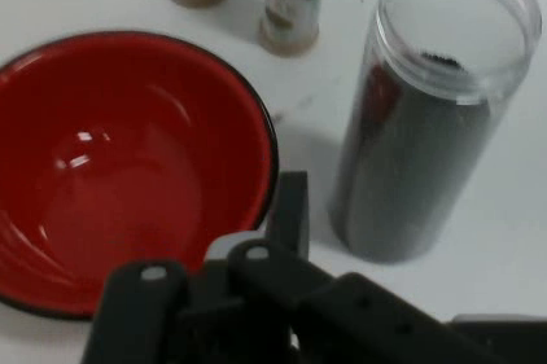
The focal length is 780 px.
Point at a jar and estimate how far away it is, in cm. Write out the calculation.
Position in the image: (436, 108)
Edge pixels: (358, 83), (493, 132)
Size in pixels = √((493 - 358)² + (132 - 83)²) = 144 px
Actual size ≈ 5.9 cm
Distance = focal length × actual size / size in pixels = 780 × 5.9 / 144 = 32.0 cm
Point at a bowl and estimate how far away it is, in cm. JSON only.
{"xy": [100, 163], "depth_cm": 42.9}
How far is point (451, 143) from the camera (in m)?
0.317
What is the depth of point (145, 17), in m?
0.494
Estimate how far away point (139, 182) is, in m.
0.428
